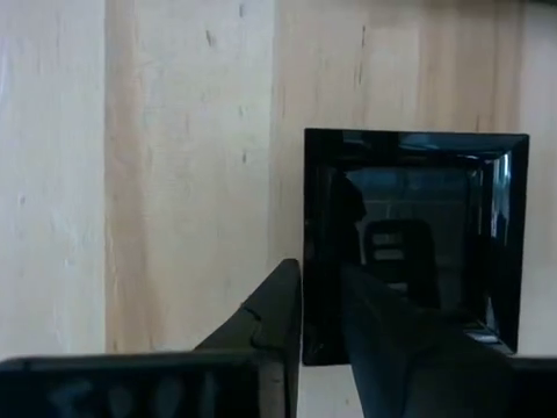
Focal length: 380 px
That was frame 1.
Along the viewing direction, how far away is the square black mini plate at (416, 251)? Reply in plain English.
Approximately 0.105 m.
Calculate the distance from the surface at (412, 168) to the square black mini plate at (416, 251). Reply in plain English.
I'd say 0.023 m.
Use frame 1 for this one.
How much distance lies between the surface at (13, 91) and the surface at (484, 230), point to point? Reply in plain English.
Looks like 0.135 m.
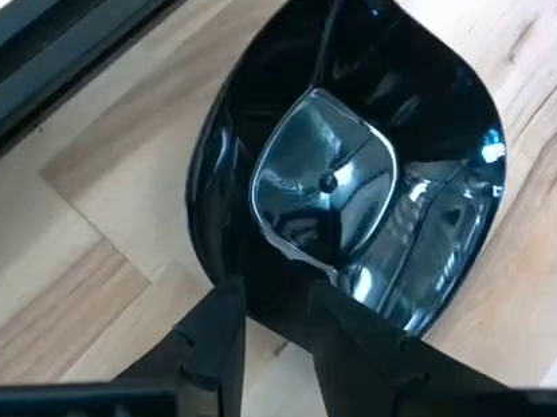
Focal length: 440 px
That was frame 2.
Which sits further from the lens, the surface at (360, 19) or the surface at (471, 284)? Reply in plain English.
It would be the surface at (471, 284).
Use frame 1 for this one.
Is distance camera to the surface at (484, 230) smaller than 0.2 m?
yes
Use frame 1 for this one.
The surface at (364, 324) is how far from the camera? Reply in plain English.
It's 0.081 m away.
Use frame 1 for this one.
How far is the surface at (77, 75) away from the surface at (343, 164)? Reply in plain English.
I get 0.076 m.
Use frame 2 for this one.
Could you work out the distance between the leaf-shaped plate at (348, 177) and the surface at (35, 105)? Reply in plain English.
Approximately 0.086 m.
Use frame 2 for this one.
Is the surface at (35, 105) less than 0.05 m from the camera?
no
